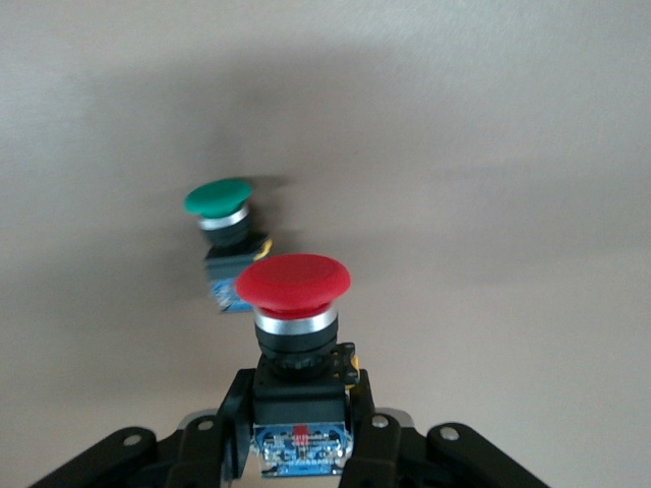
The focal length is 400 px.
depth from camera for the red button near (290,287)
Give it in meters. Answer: 0.13 meters.
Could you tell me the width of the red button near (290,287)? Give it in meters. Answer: 0.04 meters.
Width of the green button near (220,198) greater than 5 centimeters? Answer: No.
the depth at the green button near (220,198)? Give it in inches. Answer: 9 inches.
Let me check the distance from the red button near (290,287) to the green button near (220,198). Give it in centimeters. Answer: 11 centimeters.
